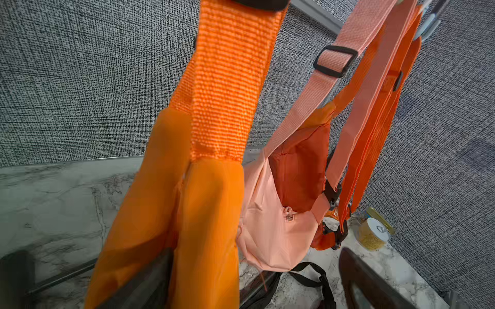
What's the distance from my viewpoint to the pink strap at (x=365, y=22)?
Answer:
18.2 cm
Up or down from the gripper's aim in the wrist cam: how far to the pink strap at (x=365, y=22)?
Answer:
up: 12.6 cm
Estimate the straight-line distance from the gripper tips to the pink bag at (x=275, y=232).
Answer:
23.9 cm
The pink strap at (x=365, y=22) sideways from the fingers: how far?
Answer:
right: 11.8 cm
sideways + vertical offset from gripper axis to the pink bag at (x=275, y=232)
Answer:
right: 4.2 cm, then down: 17.0 cm
